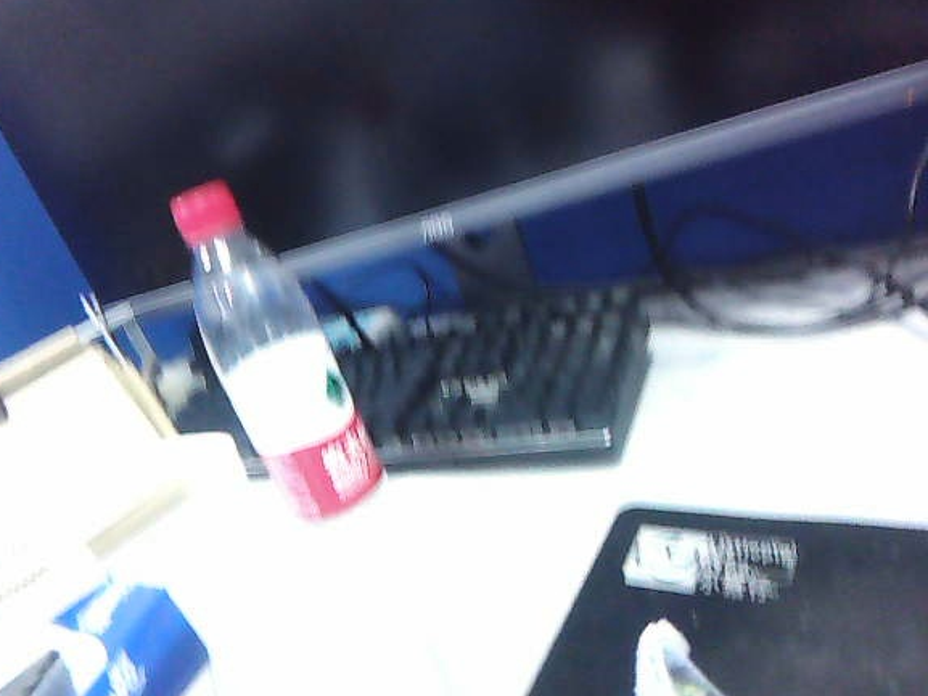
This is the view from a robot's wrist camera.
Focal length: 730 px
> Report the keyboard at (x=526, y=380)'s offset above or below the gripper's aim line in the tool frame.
16.8 cm down
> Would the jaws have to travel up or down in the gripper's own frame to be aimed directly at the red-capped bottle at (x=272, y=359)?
Down
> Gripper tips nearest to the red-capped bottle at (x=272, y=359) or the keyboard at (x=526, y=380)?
The red-capped bottle
